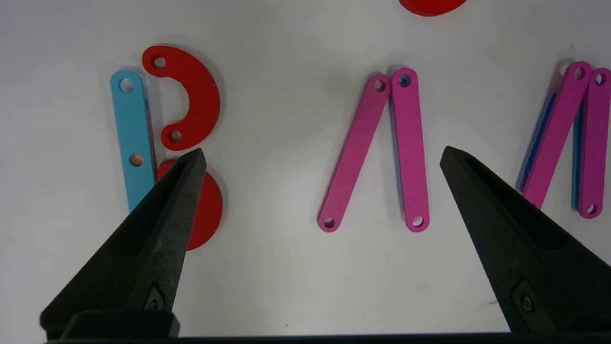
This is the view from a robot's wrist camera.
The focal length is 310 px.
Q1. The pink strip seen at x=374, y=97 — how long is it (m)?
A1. 0.128 meters.

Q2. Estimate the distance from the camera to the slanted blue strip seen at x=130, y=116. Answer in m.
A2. 0.208 meters.

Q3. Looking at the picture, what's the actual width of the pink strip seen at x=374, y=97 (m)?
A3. 0.019 meters.

